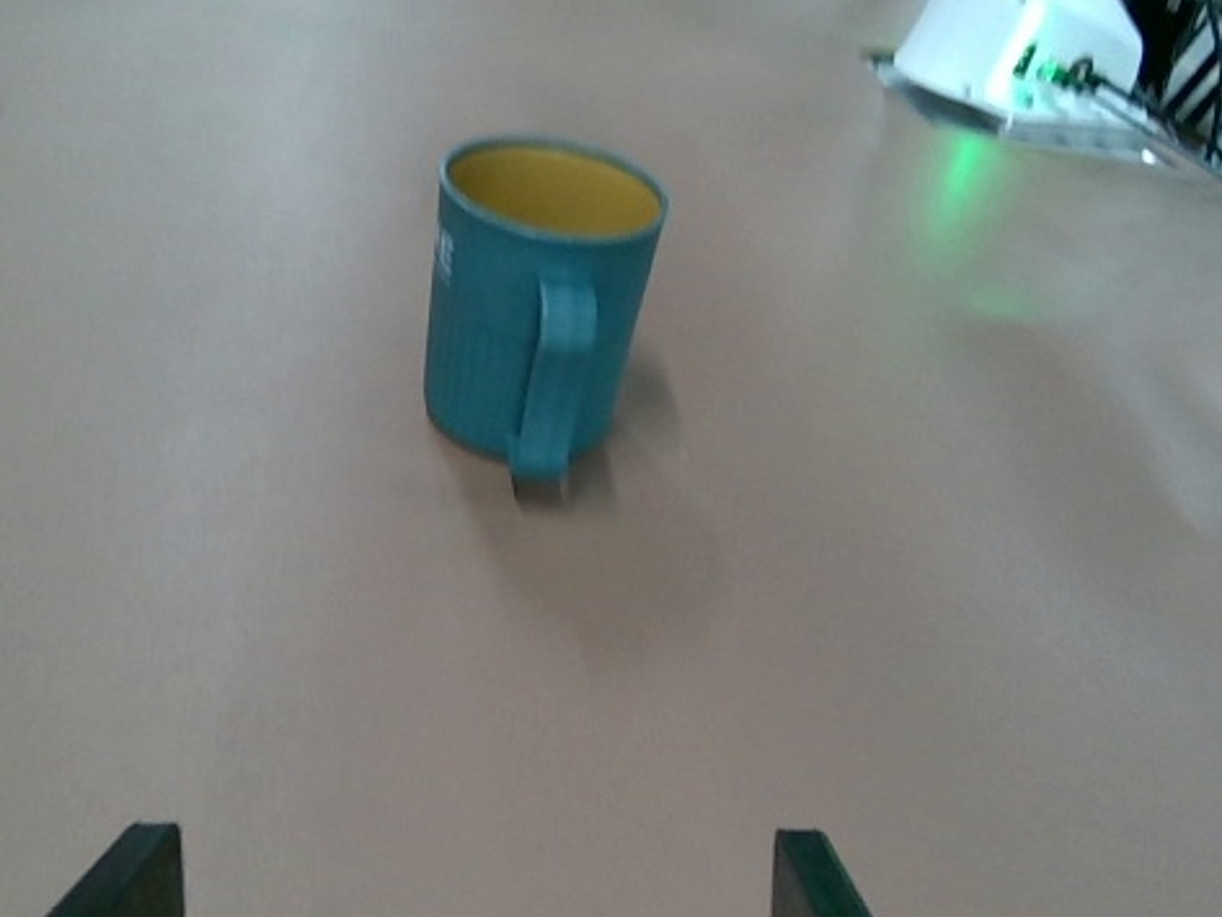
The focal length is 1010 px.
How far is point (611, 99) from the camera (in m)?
0.72
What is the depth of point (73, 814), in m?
0.24
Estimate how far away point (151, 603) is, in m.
0.30
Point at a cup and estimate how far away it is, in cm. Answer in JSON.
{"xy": [569, 324], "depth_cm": 31.9}
